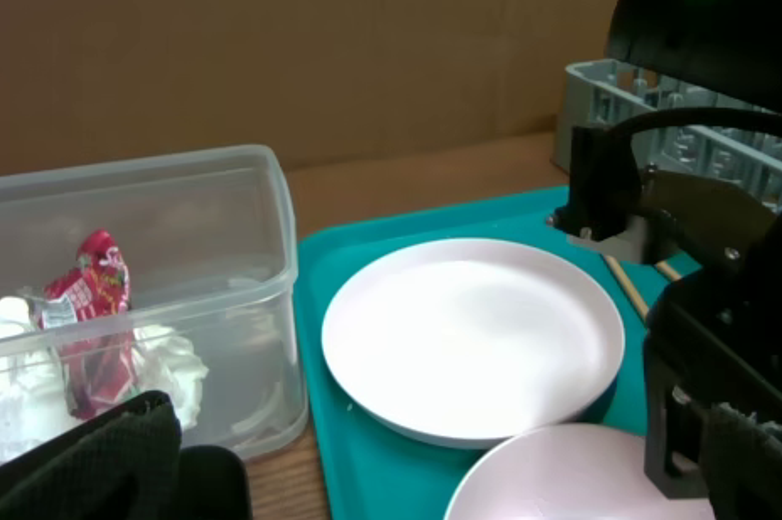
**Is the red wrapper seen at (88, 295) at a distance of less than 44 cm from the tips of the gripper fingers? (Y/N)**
Y

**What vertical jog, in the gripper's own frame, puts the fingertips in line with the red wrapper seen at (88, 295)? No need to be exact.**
4 in down

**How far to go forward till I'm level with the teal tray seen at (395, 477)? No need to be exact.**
~5 in

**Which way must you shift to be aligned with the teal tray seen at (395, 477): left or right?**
Left

